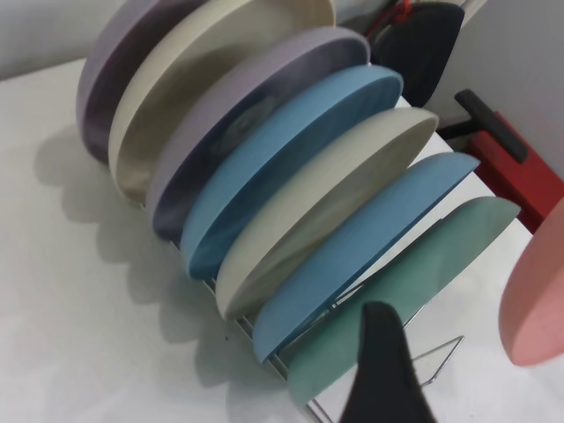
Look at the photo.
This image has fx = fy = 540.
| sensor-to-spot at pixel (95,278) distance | 41.5 centimetres |
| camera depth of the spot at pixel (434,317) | 57.7 centimetres |
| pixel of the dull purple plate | (111,63) |
